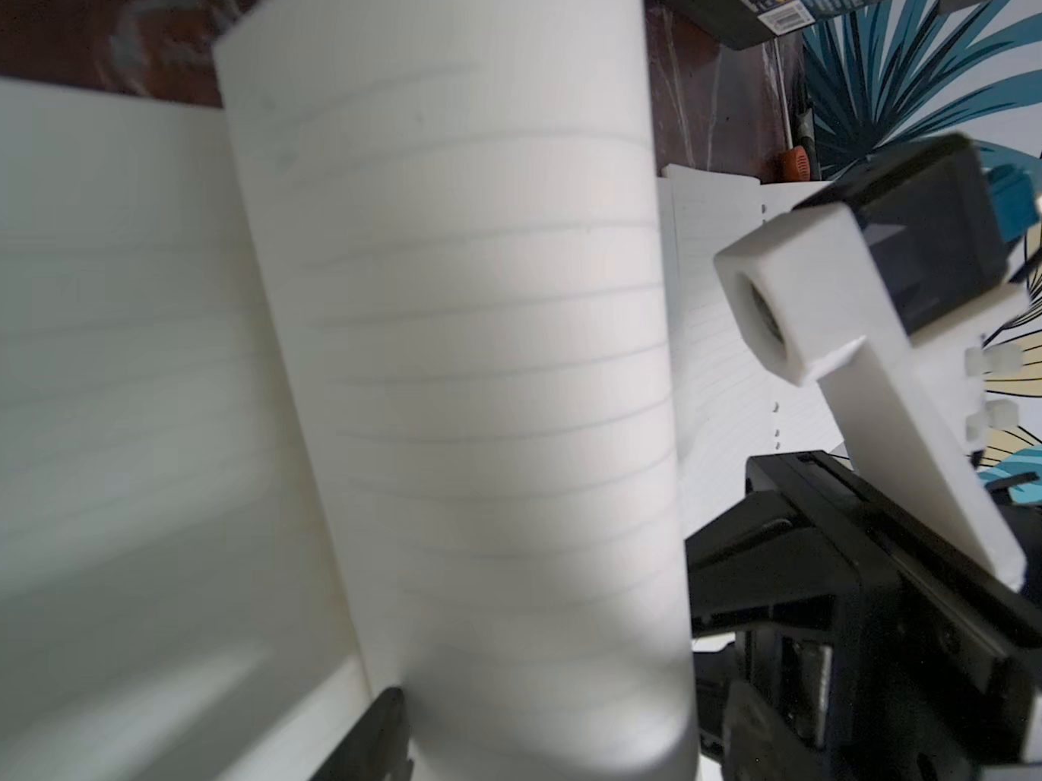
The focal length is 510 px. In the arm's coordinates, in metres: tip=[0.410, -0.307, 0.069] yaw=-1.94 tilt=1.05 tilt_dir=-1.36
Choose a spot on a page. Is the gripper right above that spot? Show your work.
Page: at (442, 140)
Where the gripper would land: (564, 703)
Error right in the picture ≈ -0.035 m
Error up in the picture ≈ 0.083 m
Picture right, in the arm's axes = (cos(yaw), sin(yaw)) = (cos(-1.94), sin(-1.94)) = (-0.361, -0.933)
Picture up, in the arm's axes = (-sin(yaw), cos(yaw)) = (0.933, -0.361)
Move = error right × picture right + error up × picture up = -0.035 × (-0.361, -0.933) + 0.083 × (0.933, -0.361) = (0.090, 0.003) m
Target = tip + move = (0.410, -0.307) + (0.090, 0.003) = (0.500, -0.304) m
Length of the move = √(0.090² + 0.003²) = 0.090 m
Lined up (within 0.02 m)? 0.090 ≥ 0.02, so no
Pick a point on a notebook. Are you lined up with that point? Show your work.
Notebook: at (265, 384)
Where the gripper would land: (564, 703)
Error right in the picture ≈ -0.032 m
Error up in the picture ≈ 0.056 m
Picture right, in the arm's axes = (cos(yaw), sin(yaw)) = (cos(-1.94), sin(-1.94)) = (-0.361, -0.933)
Picture up, in the arm's axes = (-sin(yaw), cos(yaw)) = (0.933, -0.361)
Move = error right × picture right + error up × picture up = -0.032 × (-0.361, -0.933) + 0.056 × (0.933, -0.361) = (0.064, 0.010) m
Target = tip + move = (0.410, -0.307) + (0.064, 0.010) = (0.474, -0.297) m
Length of the move = √(0.064² + 0.010²) = 0.065 m
Lined up (within 0.02 m)? 0.065 ≥ 0.02, so no
